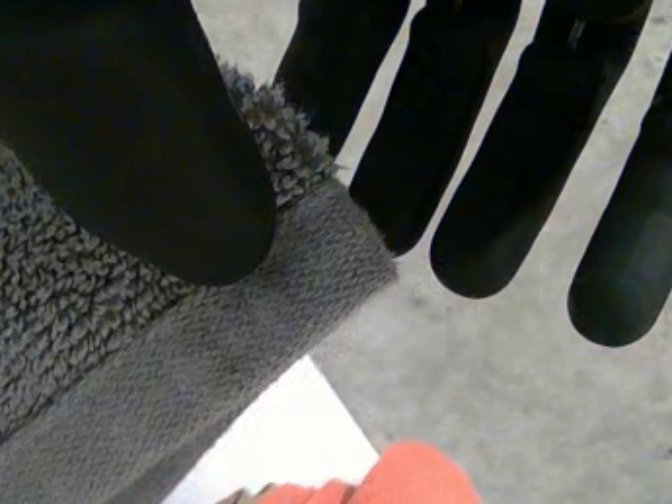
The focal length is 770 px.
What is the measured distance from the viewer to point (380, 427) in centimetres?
64.9

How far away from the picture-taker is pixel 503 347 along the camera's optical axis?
1.989ft

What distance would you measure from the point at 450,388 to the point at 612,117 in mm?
245

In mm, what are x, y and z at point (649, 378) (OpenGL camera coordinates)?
(243, -98, -575)

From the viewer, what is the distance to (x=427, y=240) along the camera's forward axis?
614 mm

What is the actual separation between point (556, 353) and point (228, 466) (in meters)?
0.276

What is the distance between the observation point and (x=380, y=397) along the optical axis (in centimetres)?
64.5

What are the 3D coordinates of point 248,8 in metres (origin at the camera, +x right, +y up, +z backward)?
(-0.068, 0.190, -0.626)

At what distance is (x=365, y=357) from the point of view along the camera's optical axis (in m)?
0.643

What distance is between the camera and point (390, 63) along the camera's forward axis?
60.1 centimetres

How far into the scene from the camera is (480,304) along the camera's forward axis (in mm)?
607

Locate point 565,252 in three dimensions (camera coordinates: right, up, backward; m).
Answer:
(0.176, 0.000, -0.580)

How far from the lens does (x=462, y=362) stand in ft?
2.029

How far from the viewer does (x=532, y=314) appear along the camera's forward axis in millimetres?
595
